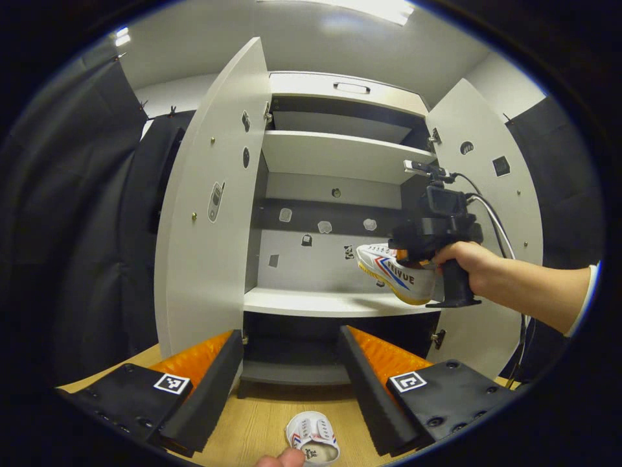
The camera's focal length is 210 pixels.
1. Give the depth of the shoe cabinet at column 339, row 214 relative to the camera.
0.642 metres
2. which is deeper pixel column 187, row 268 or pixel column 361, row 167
pixel column 361, row 167
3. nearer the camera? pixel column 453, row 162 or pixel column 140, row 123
pixel column 453, row 162
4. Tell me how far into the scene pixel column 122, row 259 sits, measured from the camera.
0.635 metres
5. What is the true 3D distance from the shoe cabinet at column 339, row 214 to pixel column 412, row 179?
0.282 metres
